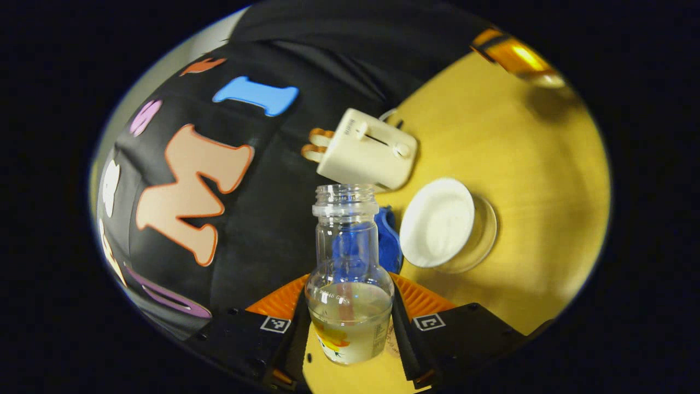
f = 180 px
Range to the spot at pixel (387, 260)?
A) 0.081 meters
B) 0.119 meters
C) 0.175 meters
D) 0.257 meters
D
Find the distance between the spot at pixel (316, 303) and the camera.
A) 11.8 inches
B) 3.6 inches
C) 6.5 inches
B
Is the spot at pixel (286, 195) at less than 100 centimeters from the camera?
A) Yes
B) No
A
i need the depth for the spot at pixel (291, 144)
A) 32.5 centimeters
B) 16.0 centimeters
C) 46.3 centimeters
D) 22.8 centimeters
C
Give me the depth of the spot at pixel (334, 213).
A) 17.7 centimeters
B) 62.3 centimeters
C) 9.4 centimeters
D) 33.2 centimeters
C
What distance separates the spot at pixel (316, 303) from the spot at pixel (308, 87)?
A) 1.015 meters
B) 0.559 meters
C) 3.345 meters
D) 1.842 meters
B
